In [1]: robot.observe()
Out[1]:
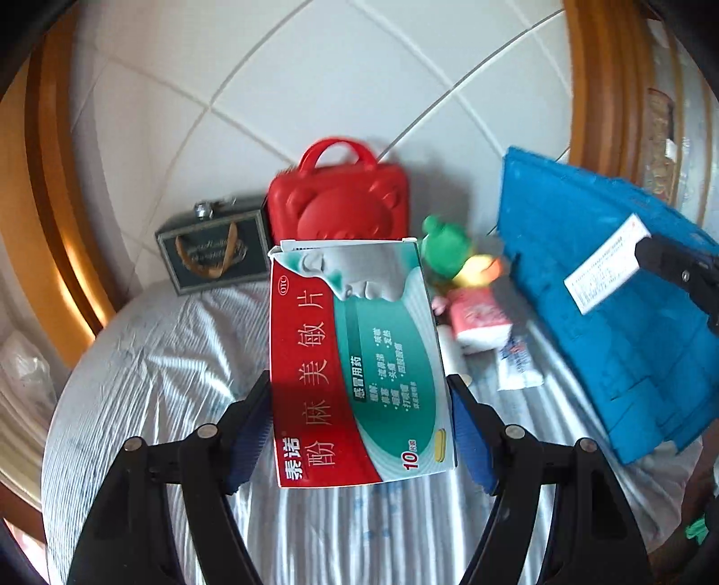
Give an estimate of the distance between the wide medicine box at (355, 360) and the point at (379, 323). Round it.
0.02 m.
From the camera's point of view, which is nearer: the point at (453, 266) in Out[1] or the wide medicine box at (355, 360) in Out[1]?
The wide medicine box at (355, 360) in Out[1].
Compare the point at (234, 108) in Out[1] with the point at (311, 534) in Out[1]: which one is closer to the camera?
The point at (311, 534) in Out[1].
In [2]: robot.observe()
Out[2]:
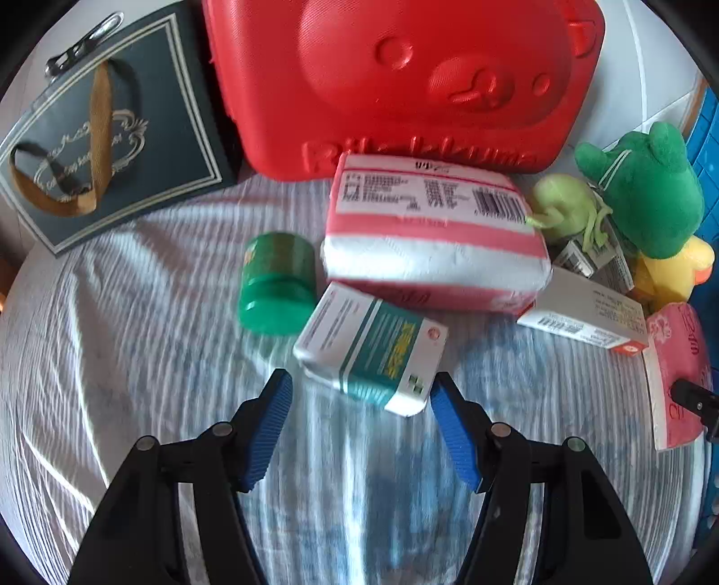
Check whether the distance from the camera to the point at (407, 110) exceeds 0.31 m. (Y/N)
N.
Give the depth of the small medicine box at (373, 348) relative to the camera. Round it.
0.11 m.
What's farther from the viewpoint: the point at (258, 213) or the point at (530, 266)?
The point at (258, 213).
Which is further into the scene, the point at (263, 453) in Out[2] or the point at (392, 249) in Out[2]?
The point at (392, 249) in Out[2].
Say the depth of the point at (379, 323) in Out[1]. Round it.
0.11 m.
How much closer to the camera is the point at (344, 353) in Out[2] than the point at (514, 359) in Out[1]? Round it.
0.26 m.
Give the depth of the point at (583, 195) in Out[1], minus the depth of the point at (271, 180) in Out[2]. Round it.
0.04 m.
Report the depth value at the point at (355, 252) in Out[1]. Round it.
0.12 m.
